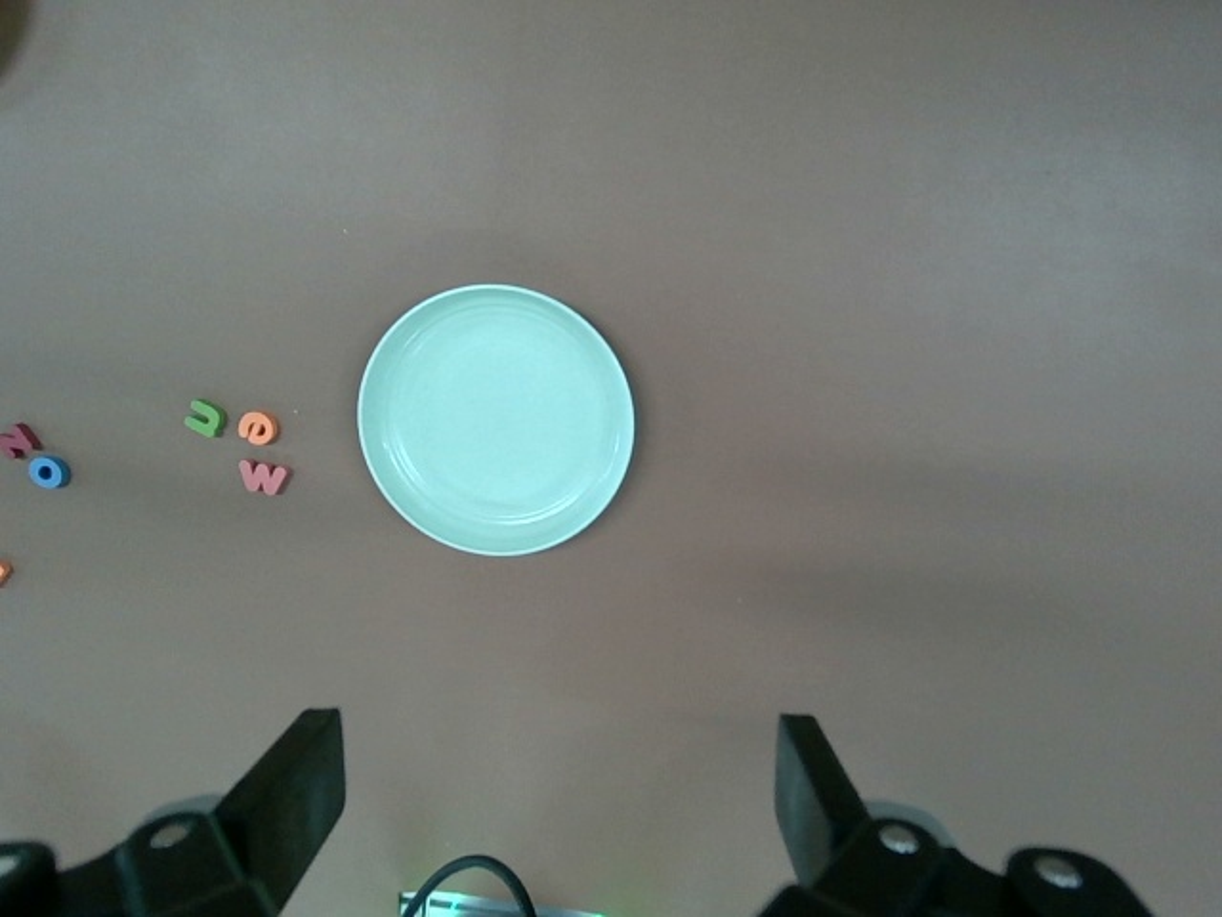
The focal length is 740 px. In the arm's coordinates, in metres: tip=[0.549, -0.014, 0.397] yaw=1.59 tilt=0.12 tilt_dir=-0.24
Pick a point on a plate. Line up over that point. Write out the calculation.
Plate: at (493, 409)
Going straight down, the gripper lands at: (611, 420)
Gap right in the image ≈ -0.088 m
Gap up in the image ≈ 0.007 m
Image right, in the arm's axes = (cos(yaw), sin(yaw)) = (cos(1.59), sin(1.59)) = (-0.019, 1.000)
Image up, in the arm's axes = (-sin(yaw), cos(yaw)) = (-1.000, -0.019)
Move = gap right × image right + gap up × image up = -0.088 × (-0.019, 1.000) + 0.007 × (-1.000, -0.019) = (-0.005, -0.088) m
New position = tip + move = (0.549, -0.014) + (-0.005, -0.088) = (0.544, -0.102) m
Distance to move = √((-0.005)² + (-0.088)²) = 0.088 m
Already lined up (within 0.02 m)? 0.088 ≥ 0.02, so no
